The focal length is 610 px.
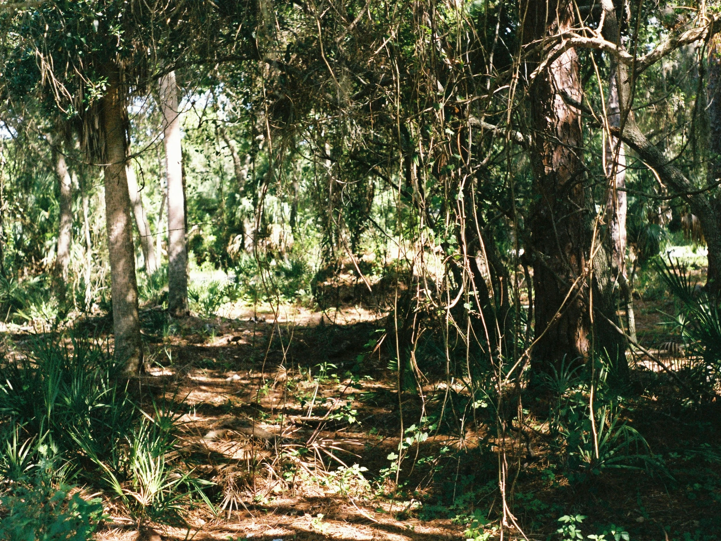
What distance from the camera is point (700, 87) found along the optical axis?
344 centimetres

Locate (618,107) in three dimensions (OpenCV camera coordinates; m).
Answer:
(3.63, -2.30, 8.69)

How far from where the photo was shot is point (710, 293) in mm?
8327

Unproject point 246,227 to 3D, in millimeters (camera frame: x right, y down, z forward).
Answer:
(-3830, -1428, 20362)

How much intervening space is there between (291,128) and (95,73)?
258 cm

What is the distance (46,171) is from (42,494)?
519 inches

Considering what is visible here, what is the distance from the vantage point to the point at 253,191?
5.80 meters

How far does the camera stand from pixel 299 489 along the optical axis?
5047 millimetres

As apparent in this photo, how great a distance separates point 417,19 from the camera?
11.6 ft

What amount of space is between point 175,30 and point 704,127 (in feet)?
24.7

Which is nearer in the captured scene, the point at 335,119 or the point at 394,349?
the point at 335,119

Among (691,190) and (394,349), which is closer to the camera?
(691,190)

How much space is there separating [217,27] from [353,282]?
209 inches

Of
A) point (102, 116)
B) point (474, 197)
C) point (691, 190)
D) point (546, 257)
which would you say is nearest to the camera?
point (474, 197)

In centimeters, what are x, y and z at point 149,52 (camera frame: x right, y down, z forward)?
(-209, -216, 598)

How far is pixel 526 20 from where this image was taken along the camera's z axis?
6.19 meters

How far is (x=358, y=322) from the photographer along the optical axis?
9.38 meters

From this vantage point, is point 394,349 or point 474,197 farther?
point 394,349

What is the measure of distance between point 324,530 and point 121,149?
4879mm

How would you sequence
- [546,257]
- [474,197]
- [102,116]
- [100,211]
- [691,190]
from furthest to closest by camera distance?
1. [100,211]
2. [102,116]
3. [546,257]
4. [691,190]
5. [474,197]

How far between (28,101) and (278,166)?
3.32 metres

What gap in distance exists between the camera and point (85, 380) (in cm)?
516

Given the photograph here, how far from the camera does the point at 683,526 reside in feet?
12.9
